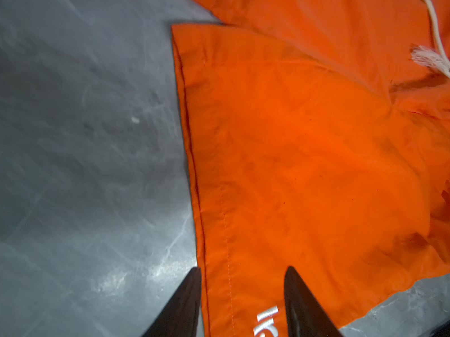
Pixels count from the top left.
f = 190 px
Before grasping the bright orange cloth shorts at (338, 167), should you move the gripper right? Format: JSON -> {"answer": true}
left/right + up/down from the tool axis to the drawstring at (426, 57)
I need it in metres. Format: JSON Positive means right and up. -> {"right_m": 0.279, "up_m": 0.103}
